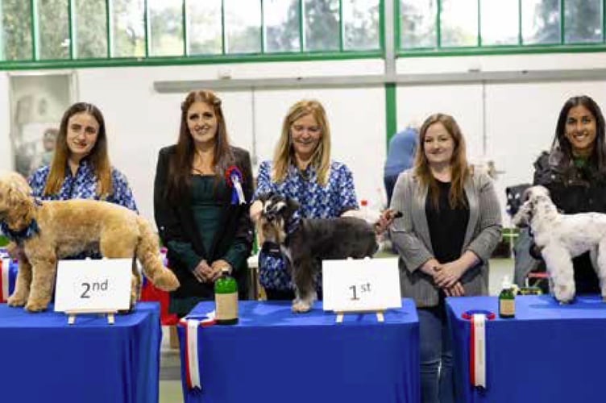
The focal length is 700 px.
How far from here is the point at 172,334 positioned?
4758 millimetres

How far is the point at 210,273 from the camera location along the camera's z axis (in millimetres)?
2830

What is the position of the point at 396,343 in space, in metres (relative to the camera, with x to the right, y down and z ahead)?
(0.29, 0.45, 2.21)

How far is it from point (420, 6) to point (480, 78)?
1.25 meters

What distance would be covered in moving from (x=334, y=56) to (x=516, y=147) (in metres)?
2.66

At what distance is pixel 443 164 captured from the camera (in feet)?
8.95

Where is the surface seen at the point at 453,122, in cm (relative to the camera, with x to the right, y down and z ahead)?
(57, -30, 269)

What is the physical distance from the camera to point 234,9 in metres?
9.19

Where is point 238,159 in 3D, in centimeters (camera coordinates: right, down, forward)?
(-27, -17, 289)

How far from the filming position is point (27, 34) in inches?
366

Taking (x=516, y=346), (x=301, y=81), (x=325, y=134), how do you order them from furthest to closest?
(x=301, y=81)
(x=325, y=134)
(x=516, y=346)

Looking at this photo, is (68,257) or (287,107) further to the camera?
(287,107)

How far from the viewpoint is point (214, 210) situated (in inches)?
112

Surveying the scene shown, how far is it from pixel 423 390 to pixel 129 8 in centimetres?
783

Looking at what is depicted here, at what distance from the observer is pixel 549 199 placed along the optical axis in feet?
8.12

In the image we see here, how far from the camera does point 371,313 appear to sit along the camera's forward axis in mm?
2318

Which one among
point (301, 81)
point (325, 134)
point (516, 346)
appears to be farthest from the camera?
point (301, 81)

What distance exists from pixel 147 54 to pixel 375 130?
10.4 ft

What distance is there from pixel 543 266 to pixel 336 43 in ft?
18.9

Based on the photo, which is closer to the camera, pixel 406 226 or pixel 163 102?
pixel 406 226

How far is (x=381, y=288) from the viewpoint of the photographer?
226 cm

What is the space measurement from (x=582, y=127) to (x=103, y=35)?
7844 mm
